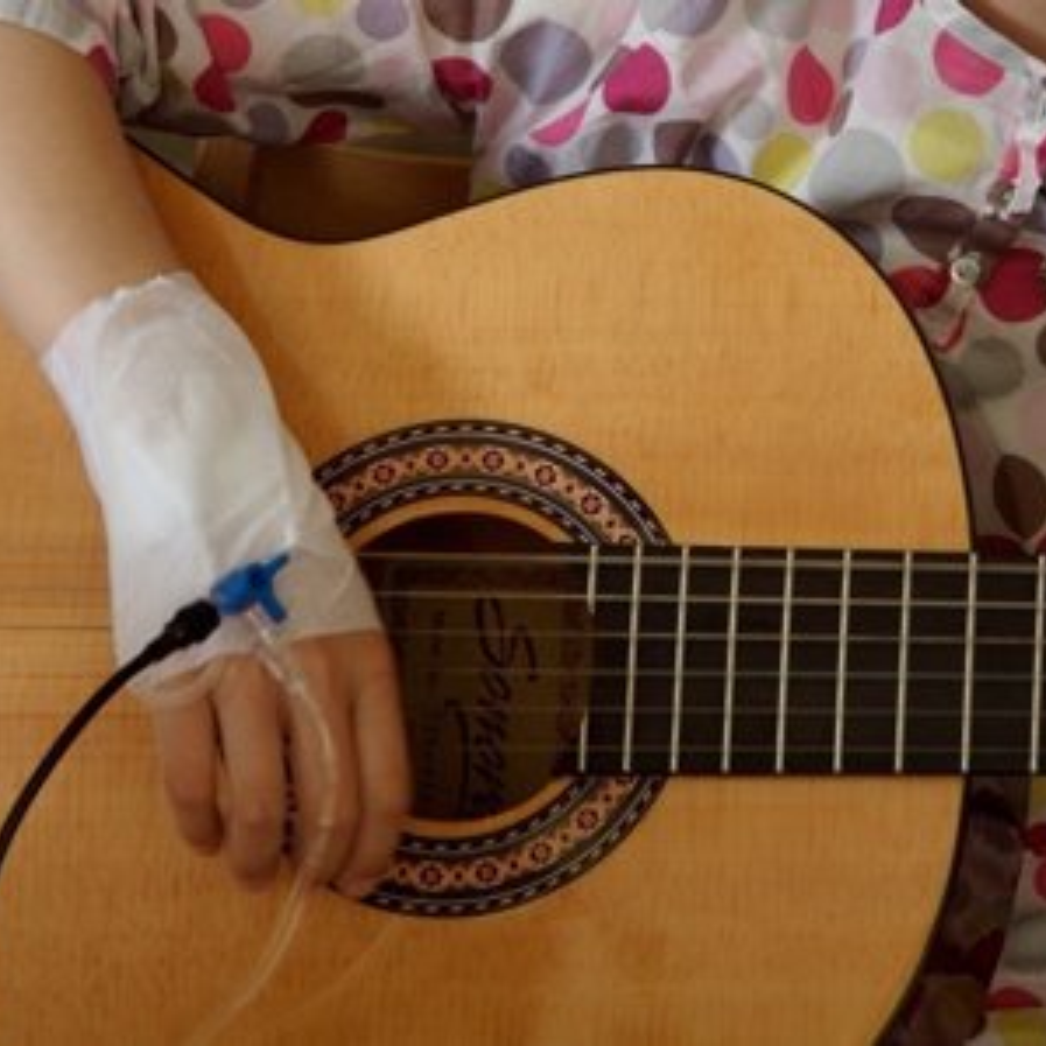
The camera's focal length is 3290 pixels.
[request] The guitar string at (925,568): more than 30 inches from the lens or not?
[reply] Yes
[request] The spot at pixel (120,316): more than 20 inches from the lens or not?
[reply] Yes
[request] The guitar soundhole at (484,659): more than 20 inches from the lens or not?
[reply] Yes
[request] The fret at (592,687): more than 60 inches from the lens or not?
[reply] No
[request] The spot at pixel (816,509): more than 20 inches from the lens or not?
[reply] Yes
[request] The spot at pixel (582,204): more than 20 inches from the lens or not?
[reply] Yes
